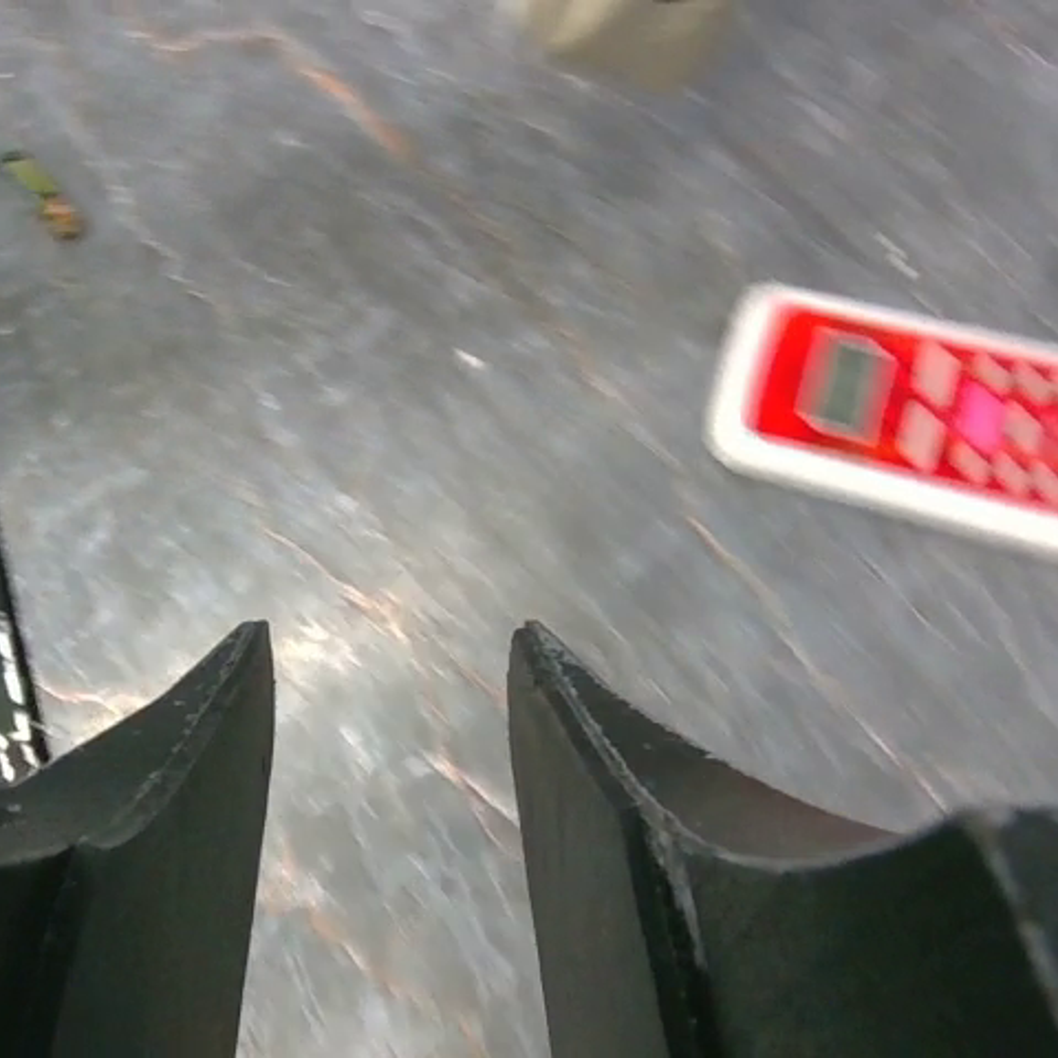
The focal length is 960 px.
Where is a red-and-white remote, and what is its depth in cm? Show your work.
Position in the image: (1039, 446)
Endpoints: (974, 534), (1018, 338)
Span in the image = √((1018 - 974)² + (534 - 338)²) = 201 px
Real span ≈ 5.6 cm
Distance from the camera = focal length · real span / span in the image = 960 · 5.6 / 201 = 26.7 cm
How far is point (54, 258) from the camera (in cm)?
33.3
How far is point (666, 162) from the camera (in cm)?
30.5
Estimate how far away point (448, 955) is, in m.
0.251
